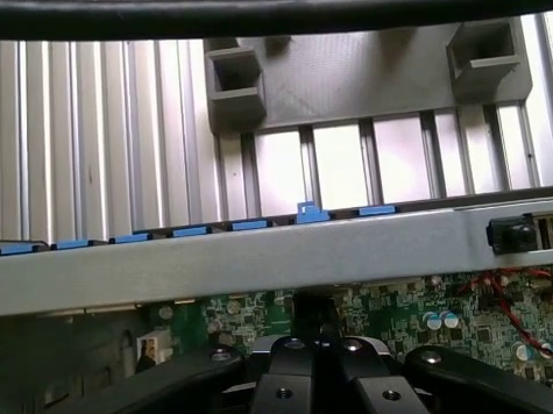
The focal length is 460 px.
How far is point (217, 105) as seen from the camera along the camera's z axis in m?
0.274

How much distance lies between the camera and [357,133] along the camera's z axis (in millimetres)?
298

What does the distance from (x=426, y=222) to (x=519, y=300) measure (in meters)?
0.175

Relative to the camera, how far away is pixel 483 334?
0.847 ft

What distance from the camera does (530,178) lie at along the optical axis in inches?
11.21

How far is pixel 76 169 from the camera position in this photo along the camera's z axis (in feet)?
1.026

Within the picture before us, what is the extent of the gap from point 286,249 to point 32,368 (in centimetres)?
12.6

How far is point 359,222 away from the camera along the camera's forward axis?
0.400 feet

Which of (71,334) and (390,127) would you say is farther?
(390,127)

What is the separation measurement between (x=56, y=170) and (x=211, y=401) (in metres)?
0.260

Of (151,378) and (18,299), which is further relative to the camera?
(18,299)

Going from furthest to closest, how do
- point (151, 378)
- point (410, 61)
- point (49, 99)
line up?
point (49, 99) > point (410, 61) > point (151, 378)

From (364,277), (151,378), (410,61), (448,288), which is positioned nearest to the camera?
(151,378)

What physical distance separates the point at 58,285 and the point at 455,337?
215 millimetres

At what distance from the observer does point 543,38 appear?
11.56 inches

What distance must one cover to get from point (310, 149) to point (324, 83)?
0.146 ft

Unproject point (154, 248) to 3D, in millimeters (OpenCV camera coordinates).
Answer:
(-33, 11, 126)

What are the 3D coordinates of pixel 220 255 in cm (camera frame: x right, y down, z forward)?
(-1.5, 1.3, 12.5)

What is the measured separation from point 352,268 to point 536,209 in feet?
0.166

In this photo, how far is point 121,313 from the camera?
263mm

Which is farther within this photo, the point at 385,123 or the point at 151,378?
the point at 385,123

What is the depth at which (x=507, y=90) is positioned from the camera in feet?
0.943

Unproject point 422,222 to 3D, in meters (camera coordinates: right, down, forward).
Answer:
(0.038, 0.004, 0.120)
